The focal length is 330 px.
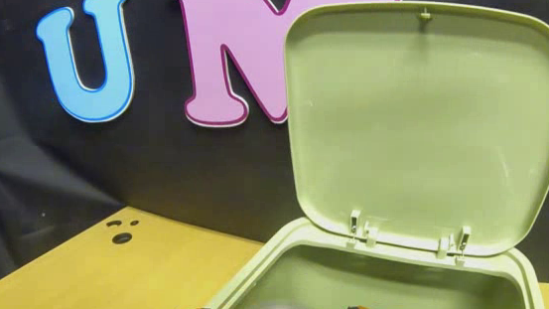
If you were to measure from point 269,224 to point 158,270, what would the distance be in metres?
0.25

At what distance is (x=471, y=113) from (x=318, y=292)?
22.8 centimetres

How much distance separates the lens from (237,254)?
0.62 metres

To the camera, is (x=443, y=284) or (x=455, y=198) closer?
(x=455, y=198)

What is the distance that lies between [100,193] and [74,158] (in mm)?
143

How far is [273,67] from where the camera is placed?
0.40 meters

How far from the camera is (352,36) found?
0.18 metres

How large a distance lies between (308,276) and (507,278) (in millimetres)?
173

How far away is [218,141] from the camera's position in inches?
20.01

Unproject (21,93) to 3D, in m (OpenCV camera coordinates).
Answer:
(-0.674, -0.204, 0.638)

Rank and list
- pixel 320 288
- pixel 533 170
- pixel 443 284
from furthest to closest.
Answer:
pixel 320 288, pixel 443 284, pixel 533 170

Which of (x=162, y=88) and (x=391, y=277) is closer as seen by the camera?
(x=391, y=277)

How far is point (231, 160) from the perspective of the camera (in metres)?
0.52

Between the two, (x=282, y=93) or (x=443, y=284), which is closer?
(x=443, y=284)

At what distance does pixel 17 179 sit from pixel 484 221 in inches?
41.46

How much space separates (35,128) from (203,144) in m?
0.58

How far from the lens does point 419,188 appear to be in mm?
200

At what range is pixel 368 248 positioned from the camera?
8.87 inches

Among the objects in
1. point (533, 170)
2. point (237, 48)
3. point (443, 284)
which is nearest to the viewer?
point (533, 170)

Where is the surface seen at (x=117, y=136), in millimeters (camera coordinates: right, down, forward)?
(-323, -48, 603)

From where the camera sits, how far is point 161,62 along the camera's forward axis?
0.47 metres

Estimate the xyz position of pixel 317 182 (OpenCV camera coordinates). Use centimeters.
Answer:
(3.2, 2.3, 23.5)

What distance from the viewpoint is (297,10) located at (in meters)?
0.35
